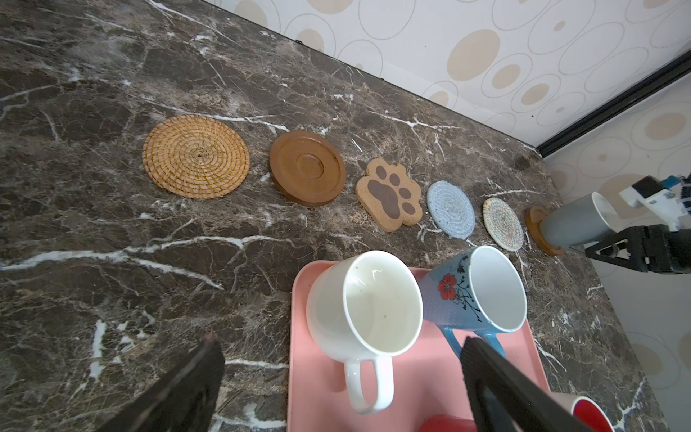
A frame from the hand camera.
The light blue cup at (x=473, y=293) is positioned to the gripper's right.
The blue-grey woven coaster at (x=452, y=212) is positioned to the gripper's right.
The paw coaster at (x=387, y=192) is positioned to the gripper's right.
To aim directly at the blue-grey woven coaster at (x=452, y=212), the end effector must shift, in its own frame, down.
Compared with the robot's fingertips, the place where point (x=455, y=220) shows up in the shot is higher.
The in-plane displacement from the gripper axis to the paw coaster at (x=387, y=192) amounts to 2.9 inches to the right and 2.0 inches down.
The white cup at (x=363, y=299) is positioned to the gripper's right.
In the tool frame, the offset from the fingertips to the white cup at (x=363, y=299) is 1.1 inches to the right, 5.0 inches down and 6.2 inches forward.
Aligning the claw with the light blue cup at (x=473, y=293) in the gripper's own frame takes 5.0 inches to the right and 3.0 inches down.
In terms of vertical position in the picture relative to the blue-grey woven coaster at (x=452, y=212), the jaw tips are further down.
